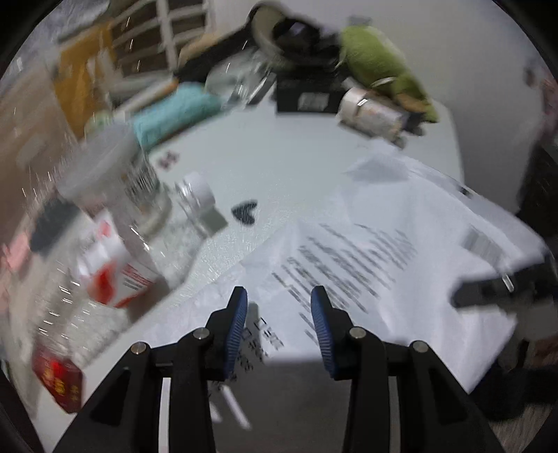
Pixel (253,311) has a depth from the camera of 14.2 cm.
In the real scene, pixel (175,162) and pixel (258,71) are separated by 20.2 cm, point to point.
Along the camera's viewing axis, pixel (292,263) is 15.7 cm out.
